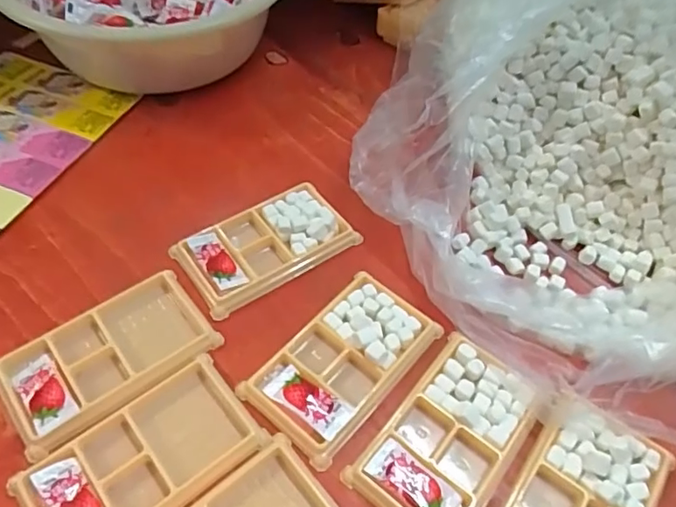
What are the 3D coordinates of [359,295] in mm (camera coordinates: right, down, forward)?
(17, 32, 420)

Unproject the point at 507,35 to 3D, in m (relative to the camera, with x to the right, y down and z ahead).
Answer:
(0.137, -0.177, 0.447)

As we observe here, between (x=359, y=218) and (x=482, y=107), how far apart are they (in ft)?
0.466

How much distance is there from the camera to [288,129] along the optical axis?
54.1 cm

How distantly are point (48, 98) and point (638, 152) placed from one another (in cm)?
55.1

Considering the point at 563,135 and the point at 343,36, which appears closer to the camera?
the point at 563,135

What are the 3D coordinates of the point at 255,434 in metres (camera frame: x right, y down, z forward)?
(-0.053, 0.116, 0.353)

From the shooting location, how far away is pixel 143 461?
34.4 centimetres

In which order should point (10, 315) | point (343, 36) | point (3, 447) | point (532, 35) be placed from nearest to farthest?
point (3, 447) → point (10, 315) → point (532, 35) → point (343, 36)

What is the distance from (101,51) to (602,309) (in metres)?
0.479

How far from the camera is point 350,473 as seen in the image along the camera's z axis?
13.70 inches

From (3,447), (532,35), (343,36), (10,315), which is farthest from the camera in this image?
(343,36)

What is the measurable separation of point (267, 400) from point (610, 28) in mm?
411

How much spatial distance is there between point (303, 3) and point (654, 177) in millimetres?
461

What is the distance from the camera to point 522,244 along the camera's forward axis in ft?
1.520

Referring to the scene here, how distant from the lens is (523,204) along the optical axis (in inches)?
18.35

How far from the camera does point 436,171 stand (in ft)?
1.445

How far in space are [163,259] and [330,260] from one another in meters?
0.134

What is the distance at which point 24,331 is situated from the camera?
399 millimetres

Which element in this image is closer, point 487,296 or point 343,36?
point 487,296

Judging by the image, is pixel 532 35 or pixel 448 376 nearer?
pixel 448 376

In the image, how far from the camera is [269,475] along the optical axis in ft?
1.145

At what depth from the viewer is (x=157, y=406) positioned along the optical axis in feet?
1.226
